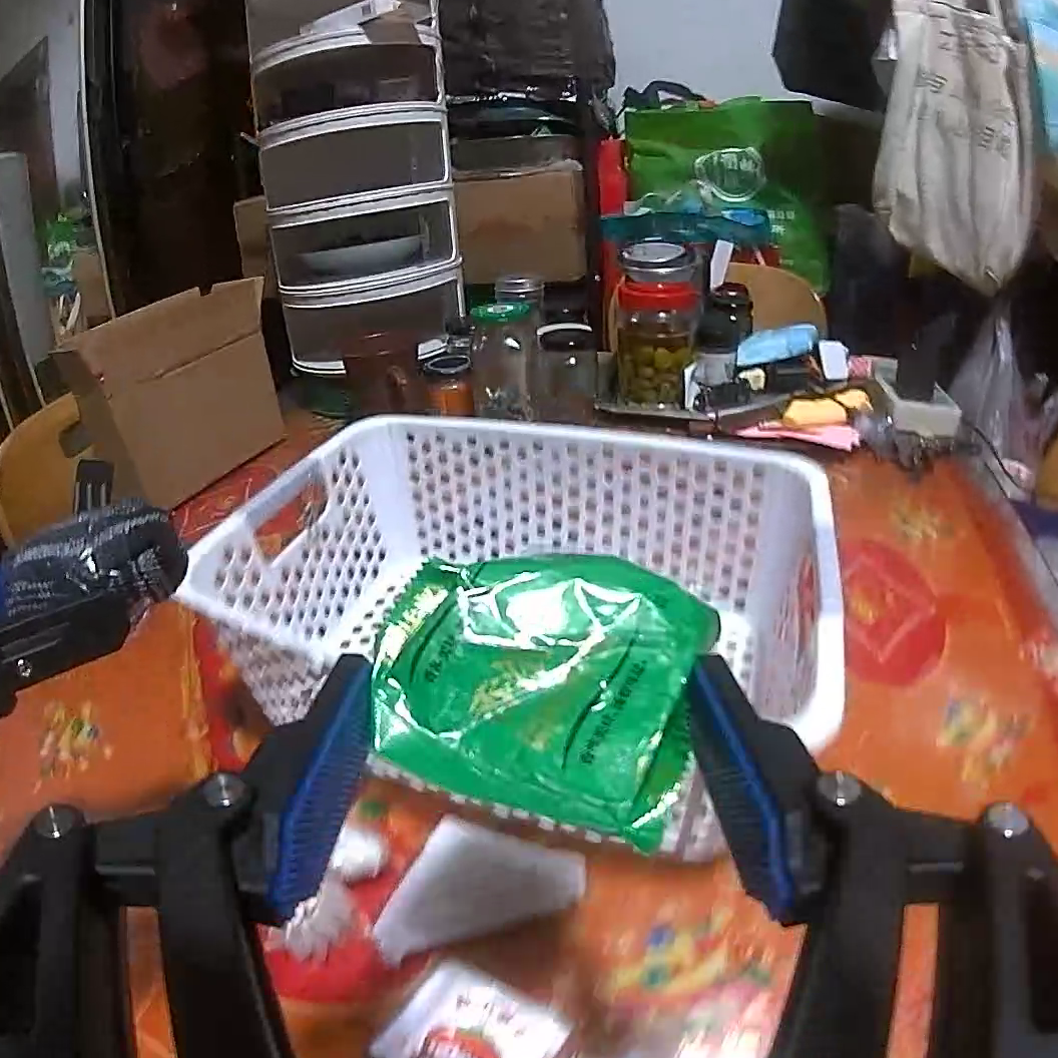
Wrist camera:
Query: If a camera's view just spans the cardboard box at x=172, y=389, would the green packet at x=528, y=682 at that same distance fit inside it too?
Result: Yes
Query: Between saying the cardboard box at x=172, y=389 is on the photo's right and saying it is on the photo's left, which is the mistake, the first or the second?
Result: The first
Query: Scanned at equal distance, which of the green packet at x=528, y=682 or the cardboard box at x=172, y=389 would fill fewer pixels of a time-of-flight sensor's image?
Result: The green packet
